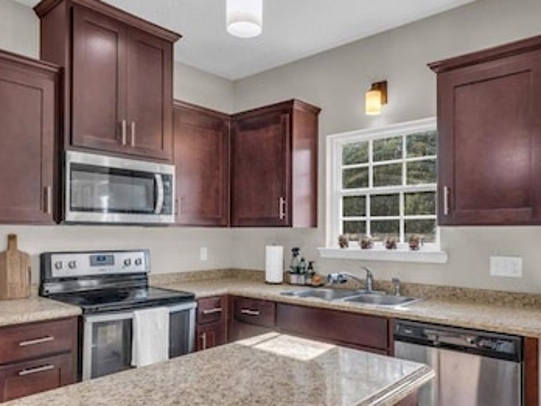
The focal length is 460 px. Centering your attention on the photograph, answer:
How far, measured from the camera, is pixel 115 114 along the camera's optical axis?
9.69 ft

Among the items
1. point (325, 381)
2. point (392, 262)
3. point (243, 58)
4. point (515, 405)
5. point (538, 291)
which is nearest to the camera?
point (325, 381)

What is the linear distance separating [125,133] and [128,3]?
2.72 feet

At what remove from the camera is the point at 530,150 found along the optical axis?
2373mm

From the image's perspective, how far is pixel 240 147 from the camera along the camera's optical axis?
3827 millimetres

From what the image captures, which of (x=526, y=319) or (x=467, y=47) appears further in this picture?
(x=467, y=47)

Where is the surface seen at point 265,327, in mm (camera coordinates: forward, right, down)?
(3132, -37, 859)

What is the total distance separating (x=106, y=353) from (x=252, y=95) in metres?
2.63

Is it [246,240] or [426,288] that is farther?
[246,240]

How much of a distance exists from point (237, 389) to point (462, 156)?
77.9 inches

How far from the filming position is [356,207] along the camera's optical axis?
3612 millimetres

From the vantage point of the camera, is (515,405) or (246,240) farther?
(246,240)

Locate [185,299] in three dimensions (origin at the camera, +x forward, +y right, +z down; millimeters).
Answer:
(2966, -548, 628)

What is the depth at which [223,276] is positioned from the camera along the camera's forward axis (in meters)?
4.16

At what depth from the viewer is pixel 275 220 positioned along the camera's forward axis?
3.53 metres

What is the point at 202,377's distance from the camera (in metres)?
1.28

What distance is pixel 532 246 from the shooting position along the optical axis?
2.61 m

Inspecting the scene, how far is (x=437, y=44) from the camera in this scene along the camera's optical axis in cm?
308

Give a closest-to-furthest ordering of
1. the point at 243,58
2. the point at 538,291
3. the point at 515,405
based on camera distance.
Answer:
the point at 515,405, the point at 538,291, the point at 243,58

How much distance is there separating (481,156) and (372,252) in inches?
41.8

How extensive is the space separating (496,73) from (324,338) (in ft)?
5.81

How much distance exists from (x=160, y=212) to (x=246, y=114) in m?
1.14

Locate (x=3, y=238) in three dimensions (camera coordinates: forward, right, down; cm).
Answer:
(285, -164, 22)
